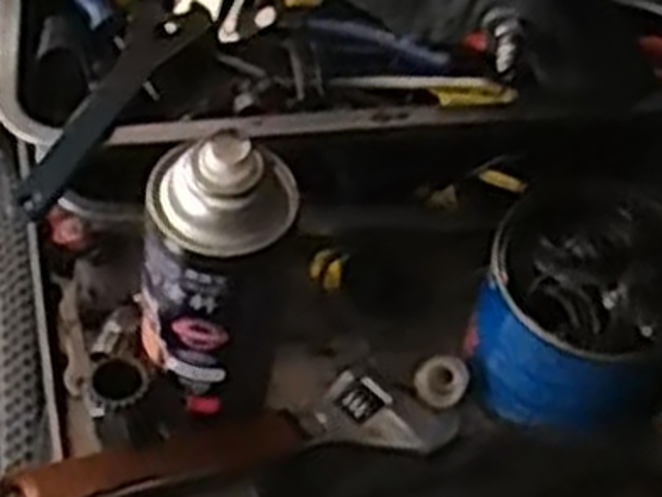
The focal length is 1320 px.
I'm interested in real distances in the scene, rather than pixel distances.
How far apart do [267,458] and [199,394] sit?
0.06 m

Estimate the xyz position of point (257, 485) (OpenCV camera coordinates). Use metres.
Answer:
(-0.036, 0.117, 0.647)

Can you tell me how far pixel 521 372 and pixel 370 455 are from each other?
0.278 ft

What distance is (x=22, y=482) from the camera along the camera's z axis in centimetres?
59.8

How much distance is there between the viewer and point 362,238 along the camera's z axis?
725mm

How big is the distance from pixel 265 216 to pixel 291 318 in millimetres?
180

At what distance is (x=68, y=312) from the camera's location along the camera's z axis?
0.70 meters

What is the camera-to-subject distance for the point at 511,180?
731 mm

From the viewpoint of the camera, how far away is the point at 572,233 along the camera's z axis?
64.7cm

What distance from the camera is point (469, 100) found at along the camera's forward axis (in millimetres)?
686

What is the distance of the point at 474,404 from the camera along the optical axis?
0.69 m

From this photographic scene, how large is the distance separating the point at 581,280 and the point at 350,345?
0.415 ft

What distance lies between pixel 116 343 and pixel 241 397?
2.72 inches

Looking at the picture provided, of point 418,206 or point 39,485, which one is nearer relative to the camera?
point 39,485

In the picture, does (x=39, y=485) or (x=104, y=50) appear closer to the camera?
(x=39, y=485)

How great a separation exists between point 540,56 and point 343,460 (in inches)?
8.60

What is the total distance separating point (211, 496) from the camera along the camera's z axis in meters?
0.64

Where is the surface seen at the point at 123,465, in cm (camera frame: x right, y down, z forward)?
(-9.6, 10.1, 60.6)

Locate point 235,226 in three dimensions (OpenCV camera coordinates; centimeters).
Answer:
(-3.9, -0.9, 53.8)

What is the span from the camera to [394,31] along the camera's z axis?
68.6cm
